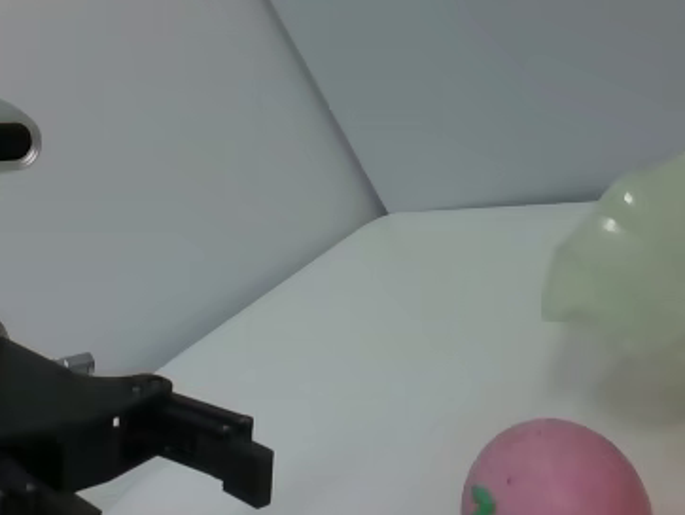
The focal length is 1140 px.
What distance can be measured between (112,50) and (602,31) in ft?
1.30

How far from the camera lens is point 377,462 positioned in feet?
1.87

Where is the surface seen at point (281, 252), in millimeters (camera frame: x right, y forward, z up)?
(-53, 978, 4)

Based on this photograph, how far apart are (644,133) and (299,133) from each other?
1.153 feet

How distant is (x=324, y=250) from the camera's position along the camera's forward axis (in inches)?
39.28

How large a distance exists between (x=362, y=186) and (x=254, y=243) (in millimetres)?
115

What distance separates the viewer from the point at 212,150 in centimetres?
94.2

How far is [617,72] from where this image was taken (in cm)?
69.7

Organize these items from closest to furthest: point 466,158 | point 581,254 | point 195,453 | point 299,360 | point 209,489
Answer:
point 195,453 → point 581,254 → point 209,489 → point 299,360 → point 466,158

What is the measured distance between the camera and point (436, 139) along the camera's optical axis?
2.949 feet

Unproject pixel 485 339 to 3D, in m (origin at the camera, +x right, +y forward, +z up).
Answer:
(0.080, 0.642, -0.046)

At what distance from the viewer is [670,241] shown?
1.837 ft

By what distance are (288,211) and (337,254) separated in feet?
0.20

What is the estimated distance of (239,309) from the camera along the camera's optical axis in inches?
37.92

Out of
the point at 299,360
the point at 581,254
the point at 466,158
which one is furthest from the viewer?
the point at 466,158

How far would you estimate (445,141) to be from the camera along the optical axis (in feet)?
2.91

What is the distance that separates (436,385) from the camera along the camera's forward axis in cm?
62.0

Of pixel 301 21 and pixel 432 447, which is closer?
pixel 432 447

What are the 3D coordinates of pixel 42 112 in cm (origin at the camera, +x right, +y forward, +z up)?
(-22.9, 87.0, 11.1)

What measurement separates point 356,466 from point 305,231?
432 mm

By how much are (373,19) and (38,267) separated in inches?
12.56

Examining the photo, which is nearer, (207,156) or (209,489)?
(209,489)

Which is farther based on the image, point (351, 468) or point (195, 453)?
point (351, 468)
